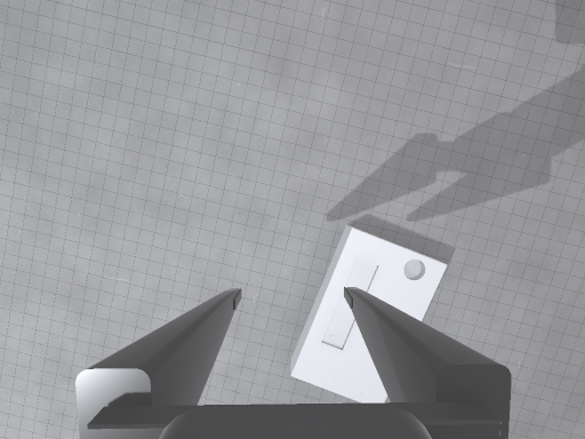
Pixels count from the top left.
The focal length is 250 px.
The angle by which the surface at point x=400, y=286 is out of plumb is 90°.
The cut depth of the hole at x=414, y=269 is 0.8cm.
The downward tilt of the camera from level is 85°.
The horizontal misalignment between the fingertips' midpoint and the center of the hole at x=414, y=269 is 11.1cm.
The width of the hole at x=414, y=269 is 2.0cm.
